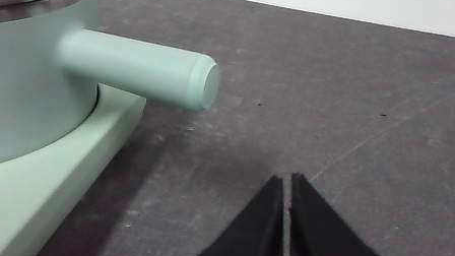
### How wide does the hand have to open to take the pot handle at (182, 77)? Roughly is fine.
28 mm

### How long is the pot handle at (182, 77) physically? Roughly is fine.
86 mm

